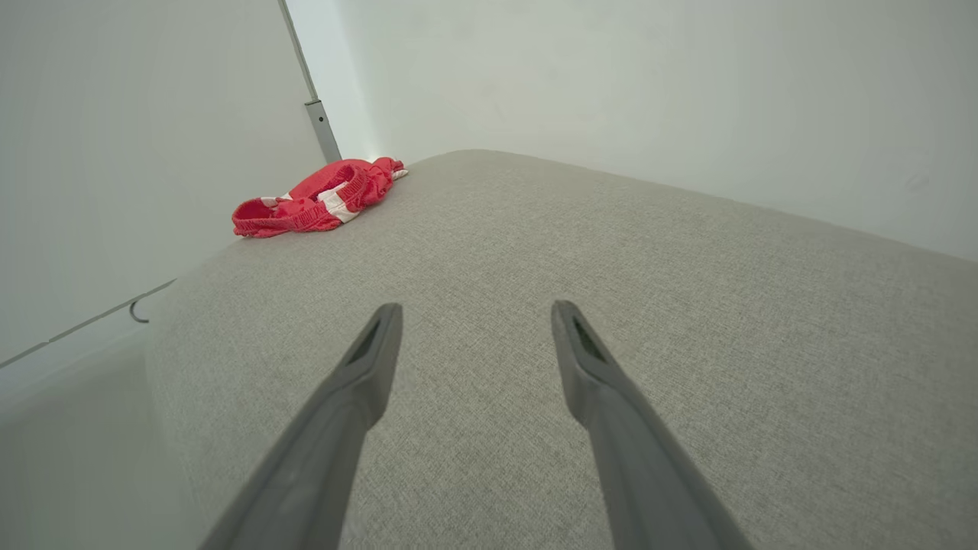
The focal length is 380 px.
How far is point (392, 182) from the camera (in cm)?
47.9
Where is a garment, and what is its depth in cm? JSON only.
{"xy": [348, 186], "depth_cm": 39.5}
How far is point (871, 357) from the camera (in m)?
0.182
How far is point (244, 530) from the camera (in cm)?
5.4
